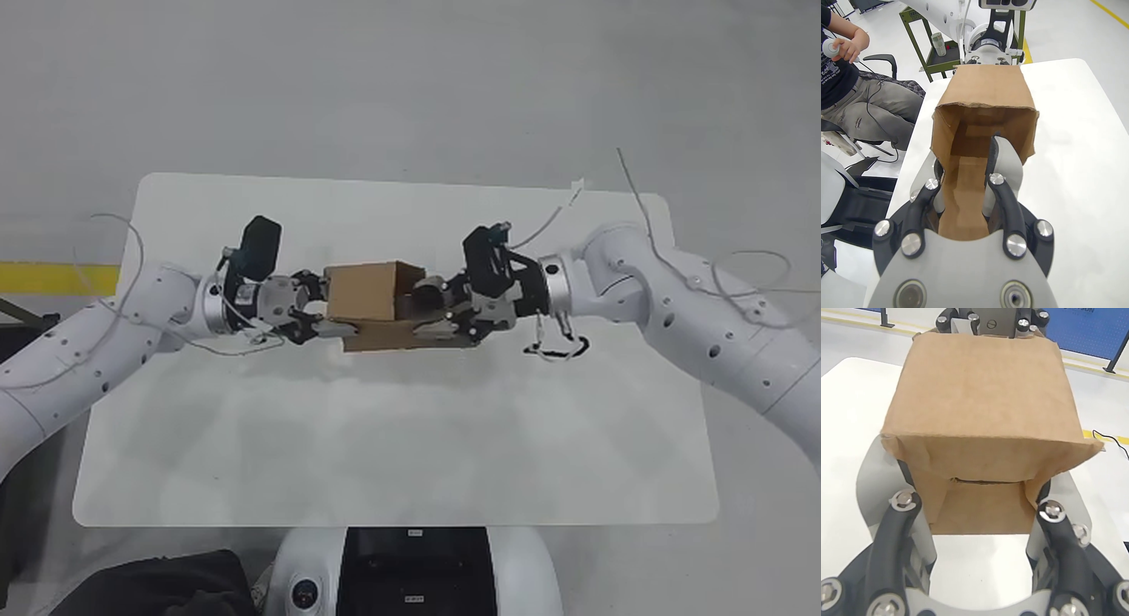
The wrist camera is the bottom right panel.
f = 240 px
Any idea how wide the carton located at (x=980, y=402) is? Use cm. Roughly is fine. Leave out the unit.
8
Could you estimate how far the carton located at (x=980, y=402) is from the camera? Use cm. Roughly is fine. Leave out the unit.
10
